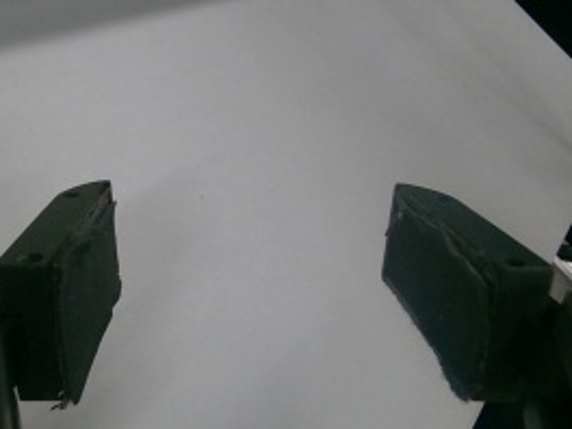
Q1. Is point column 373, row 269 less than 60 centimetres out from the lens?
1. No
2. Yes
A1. 2

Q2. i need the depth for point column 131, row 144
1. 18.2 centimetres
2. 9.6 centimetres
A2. 1

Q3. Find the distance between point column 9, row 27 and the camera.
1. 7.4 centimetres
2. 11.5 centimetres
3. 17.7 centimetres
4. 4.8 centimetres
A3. 3

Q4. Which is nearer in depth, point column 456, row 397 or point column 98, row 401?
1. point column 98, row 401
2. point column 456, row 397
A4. 1

